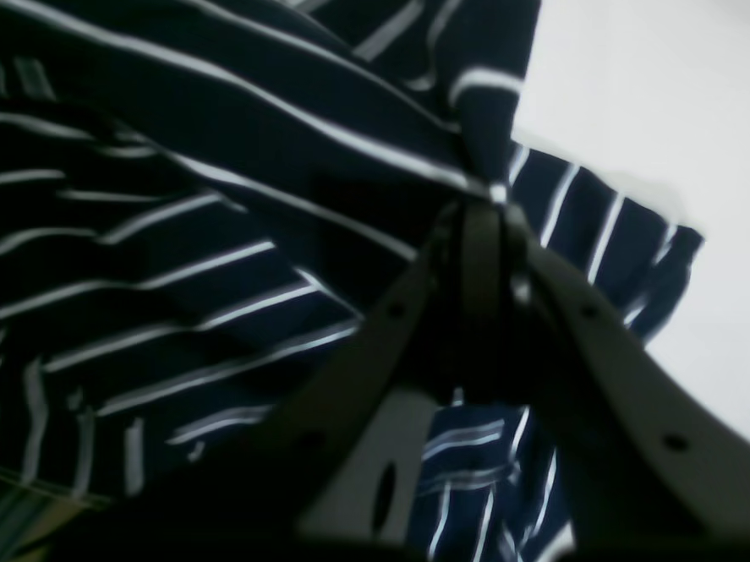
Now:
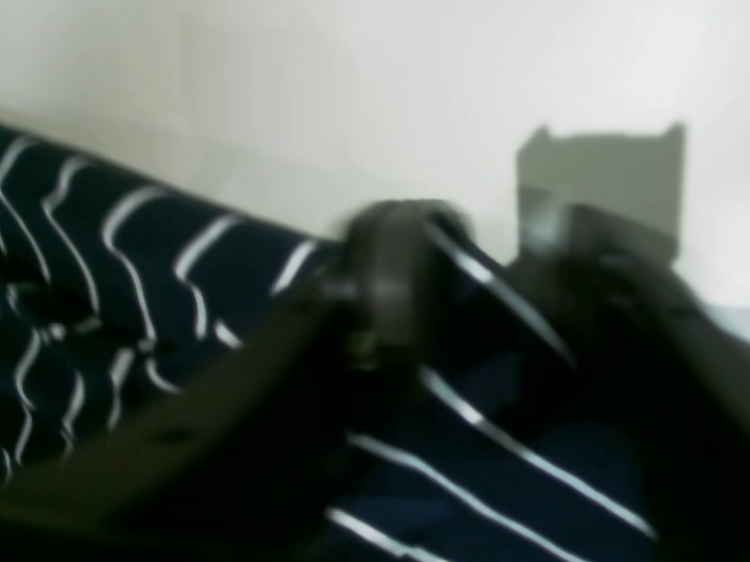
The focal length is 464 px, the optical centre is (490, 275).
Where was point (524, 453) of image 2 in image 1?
[281, 198]
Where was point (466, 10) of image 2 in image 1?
out of view
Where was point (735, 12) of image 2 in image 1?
out of view
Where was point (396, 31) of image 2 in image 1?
out of view
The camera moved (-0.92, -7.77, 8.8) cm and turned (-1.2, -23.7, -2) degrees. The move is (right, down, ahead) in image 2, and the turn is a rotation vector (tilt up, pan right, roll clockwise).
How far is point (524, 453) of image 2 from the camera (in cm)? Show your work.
Match in image 1: (281, 198)
Lens distortion: small
With the camera's turn undone = (281, 198) rotated by (1.2, 23.7, 2) degrees = (488, 192)
Parallax in y = 192 - 453 = -261 px
Pixels from centre = 192 - 275 = -83 px
Depth = (focal length · move down - pixels from centre · move ahead) / parallax = (464 · (-7.77) - (-83) · 8.8) / (-261) = (-3605.28 - (-730.4)) / (-261) = -2874.88 / (-261) = 11.0 cm
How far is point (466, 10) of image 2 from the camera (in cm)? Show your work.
Match in image 1: out of view, so can't triangulate
Estimated depth ≈ 10.3 cm
